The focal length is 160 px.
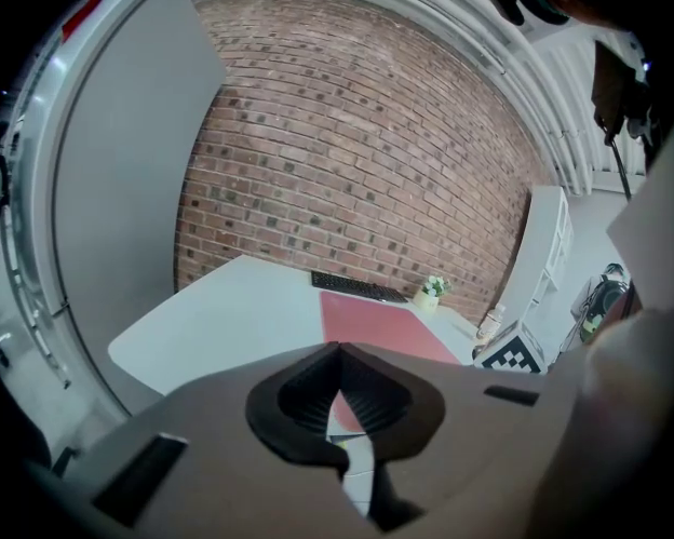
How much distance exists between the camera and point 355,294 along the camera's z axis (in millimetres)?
631

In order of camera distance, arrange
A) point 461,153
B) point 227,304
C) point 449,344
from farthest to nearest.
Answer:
point 461,153
point 449,344
point 227,304

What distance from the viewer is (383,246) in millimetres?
750

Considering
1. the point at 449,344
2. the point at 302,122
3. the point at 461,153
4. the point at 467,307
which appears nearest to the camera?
the point at 449,344

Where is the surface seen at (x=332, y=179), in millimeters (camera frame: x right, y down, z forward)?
(-20, -370, 619)

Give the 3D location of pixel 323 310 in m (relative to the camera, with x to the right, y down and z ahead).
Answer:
(-0.038, 0.117, 0.454)

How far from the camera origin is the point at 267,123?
1.629 ft

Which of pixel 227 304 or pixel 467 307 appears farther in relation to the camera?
pixel 467 307

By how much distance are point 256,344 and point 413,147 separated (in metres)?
0.939

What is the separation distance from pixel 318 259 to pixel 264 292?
0.326m

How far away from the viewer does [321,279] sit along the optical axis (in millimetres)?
631

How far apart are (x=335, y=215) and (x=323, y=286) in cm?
30.6

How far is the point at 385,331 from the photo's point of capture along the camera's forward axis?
44.4 cm

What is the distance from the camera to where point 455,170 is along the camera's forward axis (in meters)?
0.678

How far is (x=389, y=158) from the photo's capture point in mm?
620

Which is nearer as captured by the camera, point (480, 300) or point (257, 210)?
point (257, 210)

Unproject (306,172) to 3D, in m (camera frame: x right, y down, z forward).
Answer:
(-0.125, -0.393, 0.593)

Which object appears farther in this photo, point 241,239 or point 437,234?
point 437,234

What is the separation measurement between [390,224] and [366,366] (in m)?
0.731

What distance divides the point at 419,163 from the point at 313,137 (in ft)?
1.643

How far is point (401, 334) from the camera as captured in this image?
17.77 inches

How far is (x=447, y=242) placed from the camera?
2.643ft

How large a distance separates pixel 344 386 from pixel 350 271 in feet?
2.201
